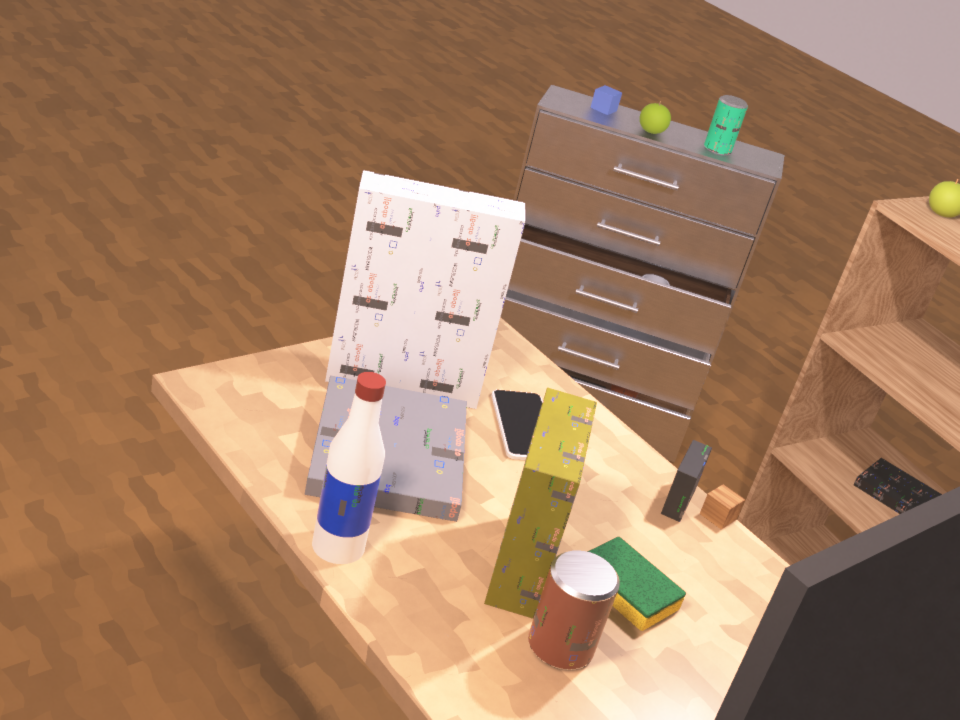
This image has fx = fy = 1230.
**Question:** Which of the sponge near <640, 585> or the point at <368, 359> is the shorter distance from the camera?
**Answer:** the sponge near <640, 585>

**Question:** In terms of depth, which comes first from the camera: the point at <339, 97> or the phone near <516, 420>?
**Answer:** the phone near <516, 420>

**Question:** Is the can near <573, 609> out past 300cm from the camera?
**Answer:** no

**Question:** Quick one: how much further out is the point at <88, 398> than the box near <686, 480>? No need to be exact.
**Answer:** ~124cm

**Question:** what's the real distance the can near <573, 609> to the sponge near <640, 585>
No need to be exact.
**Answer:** ~17cm

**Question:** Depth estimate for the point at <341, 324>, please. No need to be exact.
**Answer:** ~161cm

